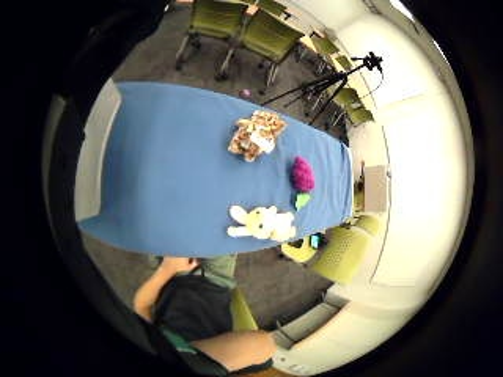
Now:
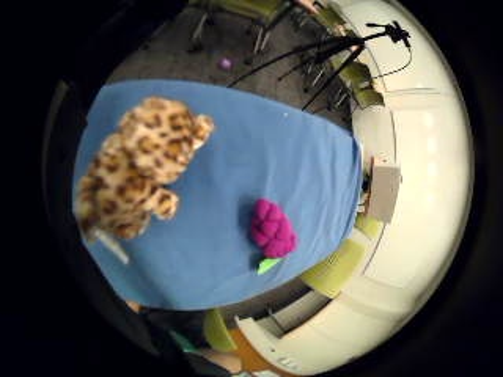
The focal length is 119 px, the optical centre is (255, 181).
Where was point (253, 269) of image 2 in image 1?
[292, 205]
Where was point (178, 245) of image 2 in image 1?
[263, 176]
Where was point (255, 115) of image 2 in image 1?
[289, 130]
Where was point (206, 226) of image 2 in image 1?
[275, 169]
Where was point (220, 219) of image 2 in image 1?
[280, 167]
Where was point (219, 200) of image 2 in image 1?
[279, 159]
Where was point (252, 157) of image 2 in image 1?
[289, 146]
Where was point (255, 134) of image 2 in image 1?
[290, 137]
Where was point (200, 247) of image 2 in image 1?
[271, 179]
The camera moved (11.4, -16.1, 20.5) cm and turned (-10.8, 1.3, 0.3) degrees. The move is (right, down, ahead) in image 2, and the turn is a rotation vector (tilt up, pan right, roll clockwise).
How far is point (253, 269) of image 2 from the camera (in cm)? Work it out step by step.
In image 1: (292, 205)
Lens distortion: too large to triangulate
Depth by eye ≈ 18.5 cm
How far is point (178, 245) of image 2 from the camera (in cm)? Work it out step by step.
In image 1: (263, 176)
Lens distortion: too large to triangulate
Depth by eye ≈ 12.3 cm
